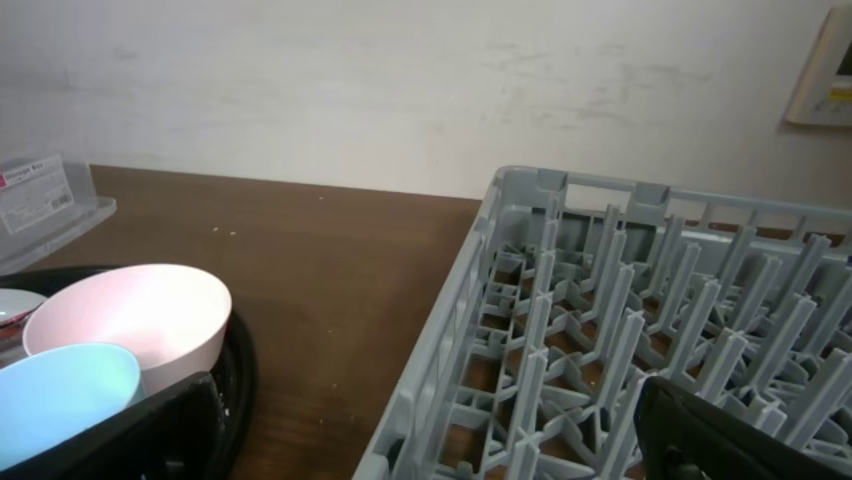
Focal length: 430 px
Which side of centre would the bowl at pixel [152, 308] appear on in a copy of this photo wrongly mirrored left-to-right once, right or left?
right
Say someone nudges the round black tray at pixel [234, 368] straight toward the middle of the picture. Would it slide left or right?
right
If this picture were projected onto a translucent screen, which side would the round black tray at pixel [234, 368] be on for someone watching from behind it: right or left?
right
